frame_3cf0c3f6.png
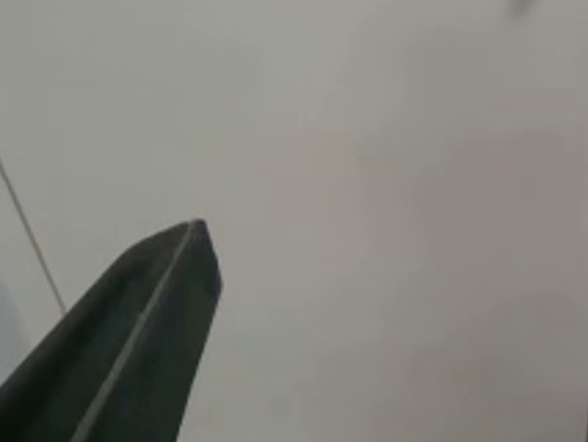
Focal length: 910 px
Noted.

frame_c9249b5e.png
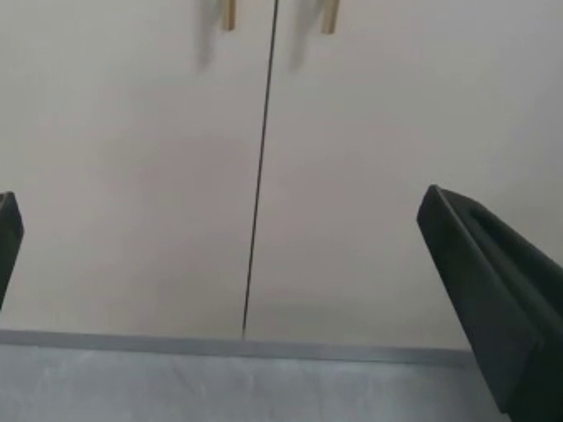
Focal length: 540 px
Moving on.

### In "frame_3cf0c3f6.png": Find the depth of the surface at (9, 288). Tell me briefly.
Estimated at 68.6 centimetres.

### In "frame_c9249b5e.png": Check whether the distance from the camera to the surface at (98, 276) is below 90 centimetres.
Yes.

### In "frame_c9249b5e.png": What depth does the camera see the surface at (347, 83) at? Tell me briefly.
Close to 48.6 centimetres.

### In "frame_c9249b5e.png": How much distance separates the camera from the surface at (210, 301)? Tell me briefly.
66.5 centimetres, roughly.

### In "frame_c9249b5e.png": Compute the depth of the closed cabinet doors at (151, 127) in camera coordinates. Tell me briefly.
Depth: 49.6 centimetres.

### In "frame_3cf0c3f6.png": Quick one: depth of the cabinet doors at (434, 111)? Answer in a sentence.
It's about 50.8 centimetres away.

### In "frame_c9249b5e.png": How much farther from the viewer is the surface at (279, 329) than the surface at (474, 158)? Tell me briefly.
Estimated 16.4 centimetres.

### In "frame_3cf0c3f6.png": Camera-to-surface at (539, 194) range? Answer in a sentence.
It's 52.6 centimetres away.

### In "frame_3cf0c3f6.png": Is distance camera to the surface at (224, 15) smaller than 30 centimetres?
No.

